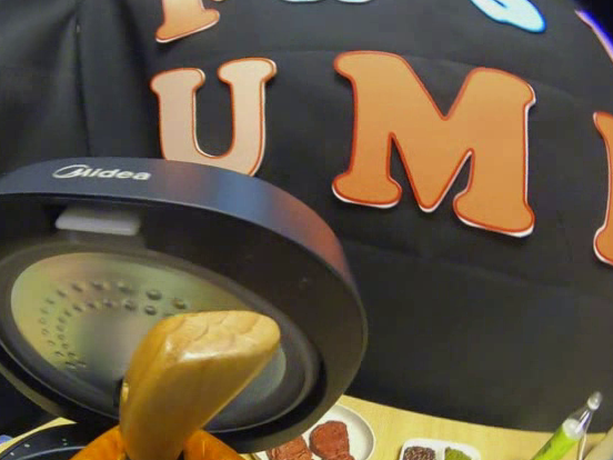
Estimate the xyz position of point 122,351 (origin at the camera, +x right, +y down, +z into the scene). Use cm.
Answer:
(-9.2, 7.3, 15.7)

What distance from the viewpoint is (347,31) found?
584 mm

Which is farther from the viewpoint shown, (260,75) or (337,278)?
(260,75)

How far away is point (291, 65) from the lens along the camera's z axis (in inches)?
24.32

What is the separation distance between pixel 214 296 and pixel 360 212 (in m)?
0.526

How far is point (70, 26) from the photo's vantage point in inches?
29.01

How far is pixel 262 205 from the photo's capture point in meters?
0.110

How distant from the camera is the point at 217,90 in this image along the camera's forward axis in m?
0.669

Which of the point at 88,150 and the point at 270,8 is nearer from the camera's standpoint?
the point at 270,8

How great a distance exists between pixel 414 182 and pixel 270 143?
0.275m

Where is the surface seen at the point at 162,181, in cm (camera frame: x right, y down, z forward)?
(-4.2, -1.7, 10.0)

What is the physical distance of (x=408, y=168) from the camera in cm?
59.8

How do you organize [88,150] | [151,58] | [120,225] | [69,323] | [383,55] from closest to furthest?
1. [120,225]
2. [69,323]
3. [383,55]
4. [151,58]
5. [88,150]

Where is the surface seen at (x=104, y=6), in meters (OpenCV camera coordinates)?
(-0.460, -0.758, 0.717)

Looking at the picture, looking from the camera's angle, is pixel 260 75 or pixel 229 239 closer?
pixel 229 239

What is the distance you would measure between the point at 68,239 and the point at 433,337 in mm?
648

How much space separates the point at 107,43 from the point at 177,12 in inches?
10.03

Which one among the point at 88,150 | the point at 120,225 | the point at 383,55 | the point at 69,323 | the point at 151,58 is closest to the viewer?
the point at 120,225

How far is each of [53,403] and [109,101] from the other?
2.820ft

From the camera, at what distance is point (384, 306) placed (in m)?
0.637

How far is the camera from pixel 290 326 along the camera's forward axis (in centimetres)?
12.5

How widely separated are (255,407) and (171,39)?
0.828m

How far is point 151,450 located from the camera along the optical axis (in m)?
0.081
